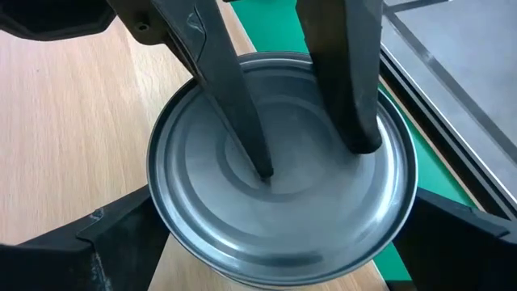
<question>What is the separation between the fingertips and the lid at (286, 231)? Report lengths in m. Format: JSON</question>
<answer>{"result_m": 0.03}</answer>
